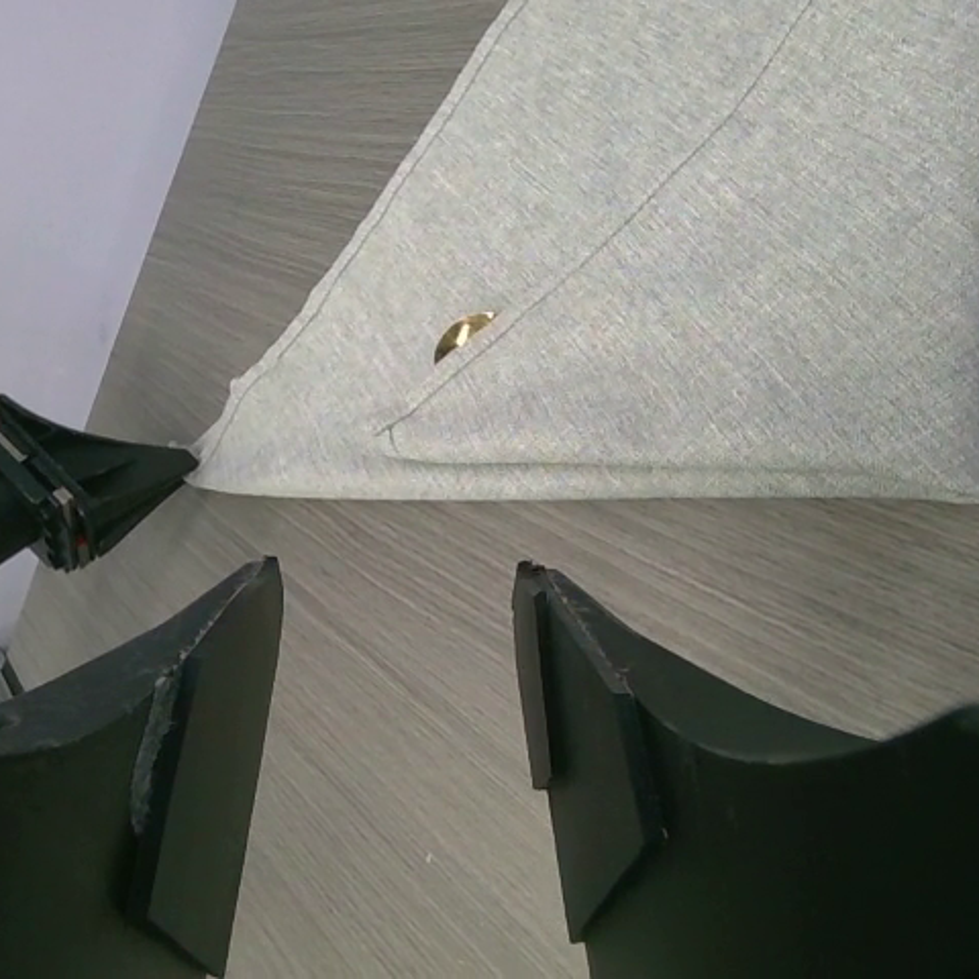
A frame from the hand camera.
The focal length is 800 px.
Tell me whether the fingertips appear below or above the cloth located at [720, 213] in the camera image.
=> In the camera image, the fingertips are below the cloth located at [720, 213].
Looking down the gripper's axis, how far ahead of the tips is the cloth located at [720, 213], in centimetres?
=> Approximately 18.5 cm.
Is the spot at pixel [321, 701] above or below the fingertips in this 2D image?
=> In the 2D image, the spot at pixel [321, 701] is below the fingertips.
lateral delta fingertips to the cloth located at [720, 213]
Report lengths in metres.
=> For the cloth located at [720, 213]: 0.116 m to the right.
